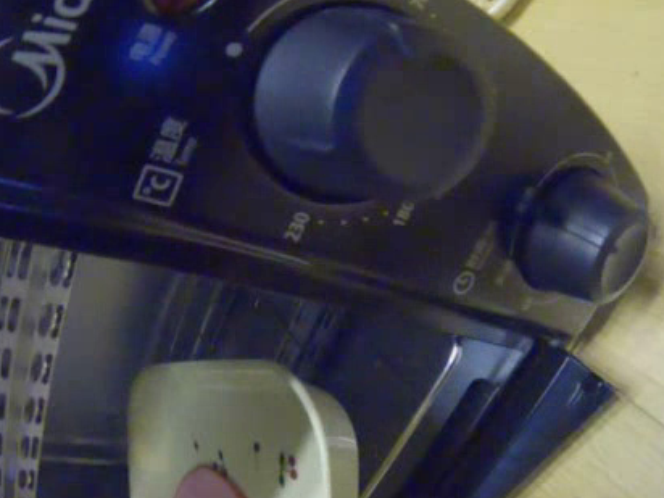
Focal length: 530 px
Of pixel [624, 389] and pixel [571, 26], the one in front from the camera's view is pixel [624, 389].
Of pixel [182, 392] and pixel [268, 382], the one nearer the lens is pixel [268, 382].
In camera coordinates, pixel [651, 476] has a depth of 0.130 m.
